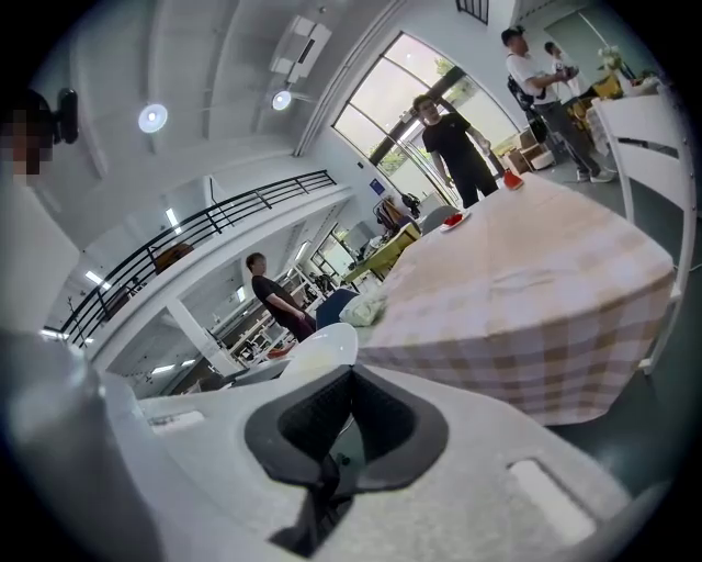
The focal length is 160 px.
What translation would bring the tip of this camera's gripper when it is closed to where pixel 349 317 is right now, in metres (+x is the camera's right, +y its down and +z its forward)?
(-0.002, 0.061, 0.387)

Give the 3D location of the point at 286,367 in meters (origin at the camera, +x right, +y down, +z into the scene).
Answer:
(-0.075, 0.100, 0.171)

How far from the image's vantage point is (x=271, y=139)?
12.503ft

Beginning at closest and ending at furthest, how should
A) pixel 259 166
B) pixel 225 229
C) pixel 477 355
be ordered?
pixel 477 355
pixel 225 229
pixel 259 166

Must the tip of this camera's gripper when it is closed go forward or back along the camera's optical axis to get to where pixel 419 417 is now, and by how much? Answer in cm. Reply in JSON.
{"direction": "back", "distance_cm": 5.5}

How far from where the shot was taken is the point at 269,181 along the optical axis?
11.904 ft

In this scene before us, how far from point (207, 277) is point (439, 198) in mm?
5170

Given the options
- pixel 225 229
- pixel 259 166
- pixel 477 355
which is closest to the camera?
pixel 477 355

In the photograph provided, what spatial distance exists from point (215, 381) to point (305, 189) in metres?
4.80

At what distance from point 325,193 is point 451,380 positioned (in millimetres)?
4714

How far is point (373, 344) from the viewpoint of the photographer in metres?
0.36

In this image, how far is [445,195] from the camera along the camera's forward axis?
3.66 m

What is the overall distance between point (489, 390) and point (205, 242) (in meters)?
4.06

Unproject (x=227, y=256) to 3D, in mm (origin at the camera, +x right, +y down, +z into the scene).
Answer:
(-2201, -422, 2507)

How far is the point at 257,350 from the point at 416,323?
10.756ft

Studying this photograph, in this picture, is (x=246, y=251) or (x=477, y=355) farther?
(x=246, y=251)

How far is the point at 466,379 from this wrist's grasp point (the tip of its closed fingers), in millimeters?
270

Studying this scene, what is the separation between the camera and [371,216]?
4848 millimetres

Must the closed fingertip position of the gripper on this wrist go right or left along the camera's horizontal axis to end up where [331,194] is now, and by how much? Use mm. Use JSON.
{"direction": "left", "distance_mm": 563}

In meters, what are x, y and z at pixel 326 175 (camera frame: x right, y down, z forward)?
(-0.823, -3.335, 4.704)

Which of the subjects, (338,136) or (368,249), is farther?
(338,136)

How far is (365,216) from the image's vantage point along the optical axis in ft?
16.35

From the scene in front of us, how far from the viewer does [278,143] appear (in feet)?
12.93

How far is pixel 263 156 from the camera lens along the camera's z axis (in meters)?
3.62

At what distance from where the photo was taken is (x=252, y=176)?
3.43 metres

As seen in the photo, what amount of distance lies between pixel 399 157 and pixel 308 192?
2.59 m

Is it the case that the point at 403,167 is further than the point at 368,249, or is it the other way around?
the point at 403,167
